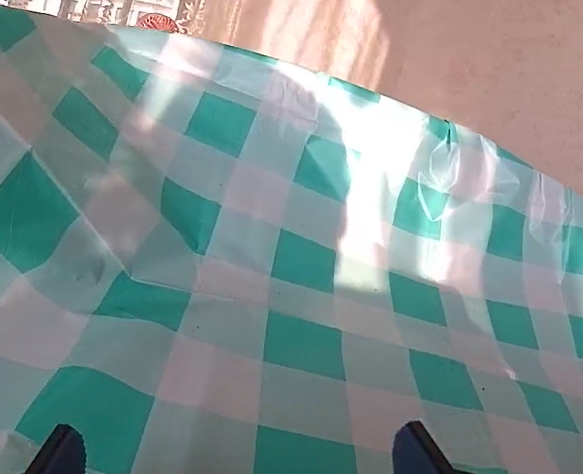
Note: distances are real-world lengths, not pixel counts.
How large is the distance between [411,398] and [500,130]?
78.6 cm

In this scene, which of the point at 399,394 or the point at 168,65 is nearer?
the point at 399,394

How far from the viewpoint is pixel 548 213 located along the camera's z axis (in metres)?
0.51

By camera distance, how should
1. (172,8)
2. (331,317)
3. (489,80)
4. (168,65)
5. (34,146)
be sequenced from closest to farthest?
(34,146) → (331,317) → (168,65) → (489,80) → (172,8)

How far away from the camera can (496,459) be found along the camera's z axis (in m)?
0.27

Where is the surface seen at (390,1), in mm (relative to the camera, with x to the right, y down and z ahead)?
(227, -528, 944)

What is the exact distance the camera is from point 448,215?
0.49 meters

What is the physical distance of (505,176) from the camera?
501mm

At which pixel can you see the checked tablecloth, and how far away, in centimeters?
(282, 263), 40.9 centimeters

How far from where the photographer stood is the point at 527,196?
50.7cm

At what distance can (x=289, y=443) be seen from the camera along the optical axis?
23.3 cm

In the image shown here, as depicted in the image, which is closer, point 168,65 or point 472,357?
point 472,357

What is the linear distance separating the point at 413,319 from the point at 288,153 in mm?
199

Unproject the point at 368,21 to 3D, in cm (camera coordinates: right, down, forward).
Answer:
(17.1, -46.5, 93.6)

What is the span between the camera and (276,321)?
33.5 cm

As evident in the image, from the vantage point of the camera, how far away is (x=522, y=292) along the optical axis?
18.85 inches

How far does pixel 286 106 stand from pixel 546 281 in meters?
0.35
